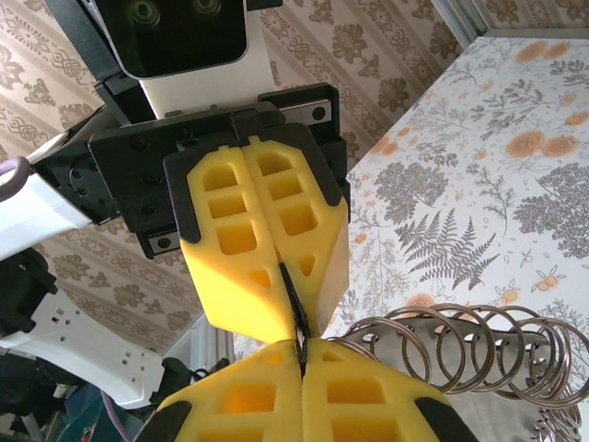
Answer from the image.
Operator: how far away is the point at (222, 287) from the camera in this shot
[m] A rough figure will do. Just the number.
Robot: 0.10
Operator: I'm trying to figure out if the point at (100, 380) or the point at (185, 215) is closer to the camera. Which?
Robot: point at (185, 215)
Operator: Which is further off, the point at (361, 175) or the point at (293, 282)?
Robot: point at (361, 175)
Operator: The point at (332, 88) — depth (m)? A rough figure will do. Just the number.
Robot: 0.16
